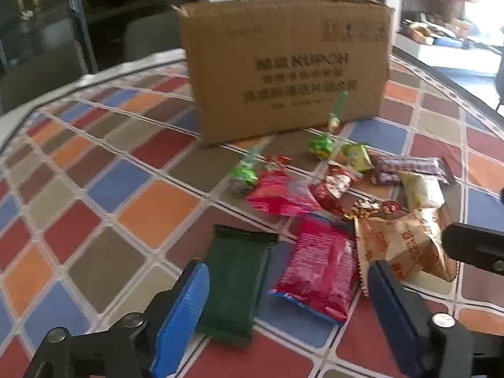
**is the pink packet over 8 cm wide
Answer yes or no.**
no

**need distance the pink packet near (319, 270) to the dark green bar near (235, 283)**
Straight line: 5.9 cm.

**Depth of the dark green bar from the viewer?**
I'd estimate 19.0 cm.

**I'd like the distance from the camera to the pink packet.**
It's about 18.9 cm away.

